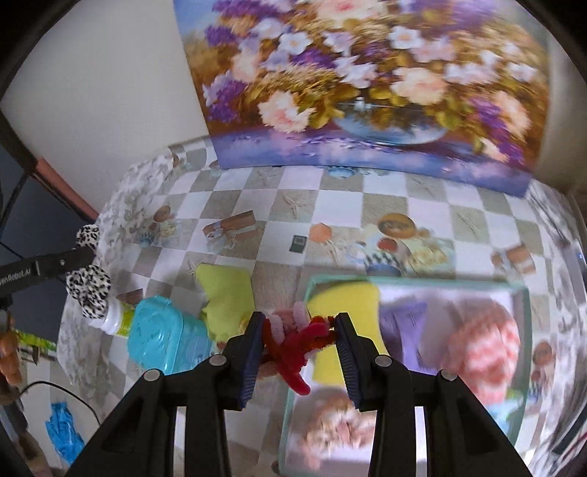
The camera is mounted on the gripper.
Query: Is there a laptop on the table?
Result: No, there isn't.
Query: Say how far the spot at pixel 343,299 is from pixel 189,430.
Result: around 185 mm
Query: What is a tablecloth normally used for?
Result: It is used to cover and protect a table.
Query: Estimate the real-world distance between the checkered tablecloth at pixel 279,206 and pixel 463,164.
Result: around 304 mm
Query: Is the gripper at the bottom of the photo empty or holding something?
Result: It is holding a red object between its fingers.
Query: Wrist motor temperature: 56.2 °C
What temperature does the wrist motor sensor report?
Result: The wrist motor sensor reports 56.2 °C.
